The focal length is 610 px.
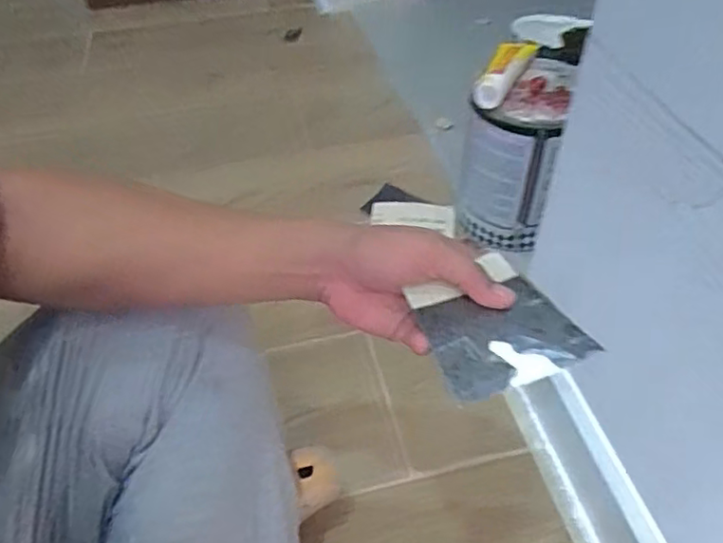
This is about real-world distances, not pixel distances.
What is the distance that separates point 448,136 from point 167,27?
33.16 inches

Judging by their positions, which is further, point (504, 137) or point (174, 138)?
point (174, 138)

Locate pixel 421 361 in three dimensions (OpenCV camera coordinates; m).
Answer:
(0.073, 0.108, 0.736)

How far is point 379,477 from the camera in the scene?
63.5cm

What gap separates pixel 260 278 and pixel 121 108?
1.139 metres

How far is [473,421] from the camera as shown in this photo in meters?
0.677

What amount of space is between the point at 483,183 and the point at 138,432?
55.4 centimetres

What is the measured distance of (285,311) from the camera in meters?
0.780

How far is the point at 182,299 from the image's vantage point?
42.8 centimetres

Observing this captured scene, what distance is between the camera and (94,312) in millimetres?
424

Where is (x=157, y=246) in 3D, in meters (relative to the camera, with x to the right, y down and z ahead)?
(-0.138, -0.017, 0.411)

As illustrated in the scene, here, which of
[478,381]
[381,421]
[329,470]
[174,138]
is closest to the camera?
[478,381]

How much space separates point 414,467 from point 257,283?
0.319m

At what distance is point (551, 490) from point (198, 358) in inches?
15.49

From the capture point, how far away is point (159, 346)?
42.9cm

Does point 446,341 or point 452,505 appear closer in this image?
point 446,341

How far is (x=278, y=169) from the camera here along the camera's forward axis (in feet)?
3.815

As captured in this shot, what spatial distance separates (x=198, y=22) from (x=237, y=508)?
1.329 meters

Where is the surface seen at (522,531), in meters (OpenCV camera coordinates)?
(0.156, 0.252, 0.593)

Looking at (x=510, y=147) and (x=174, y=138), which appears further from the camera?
(x=174, y=138)

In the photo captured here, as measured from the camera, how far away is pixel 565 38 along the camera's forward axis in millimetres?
848

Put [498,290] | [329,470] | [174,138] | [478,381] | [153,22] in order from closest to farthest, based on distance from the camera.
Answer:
[478,381] < [498,290] < [329,470] < [174,138] < [153,22]

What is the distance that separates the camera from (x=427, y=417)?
0.692 meters
